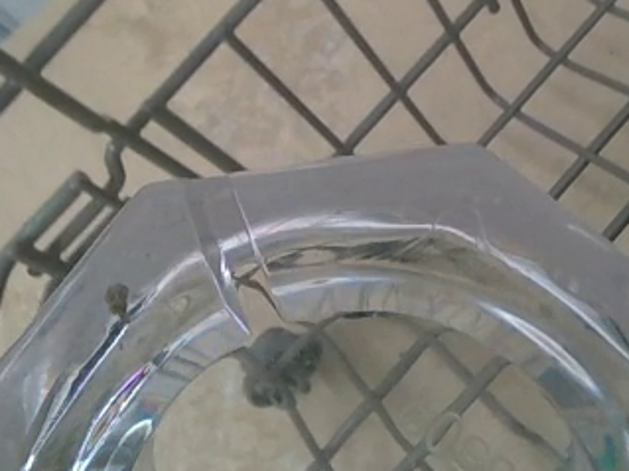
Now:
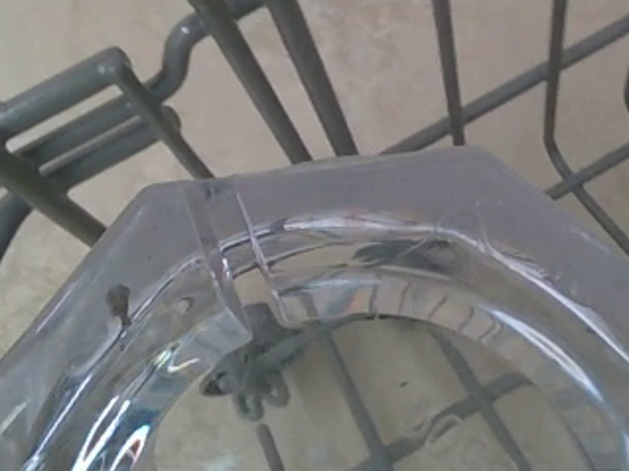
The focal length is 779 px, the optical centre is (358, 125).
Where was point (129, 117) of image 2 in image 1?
[102, 209]
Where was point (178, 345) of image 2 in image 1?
moved
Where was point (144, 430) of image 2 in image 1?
on the gripper
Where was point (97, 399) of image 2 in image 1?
on the gripper
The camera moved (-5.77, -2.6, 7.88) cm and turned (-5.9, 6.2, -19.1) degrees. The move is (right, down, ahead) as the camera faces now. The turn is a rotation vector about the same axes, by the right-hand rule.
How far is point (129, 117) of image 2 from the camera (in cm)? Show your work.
Same point in image 1: (102, 209)
Lens distortion: small
With the camera's turn undone = (102, 209) rotated by (5.9, -6.2, 19.1) degrees = (6, 25)
Disparity in x = 6 − 129 = -123 px
Pixels from centre = 6 − 358 = -352 px
Depth = (focal length × move right − pixels from centre × move ahead) ÷ disparity = (779 × (-5.77) − (-352) × 7.88) ÷ (-123) = (-4494.83 − (-2773.76)) ÷ (-123) = -1721.07 ÷ (-123) = 14.0 cm
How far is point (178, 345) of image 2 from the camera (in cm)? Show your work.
Same point in image 1: it moved, so can't triangulate
Depth ≈ 8.0 cm
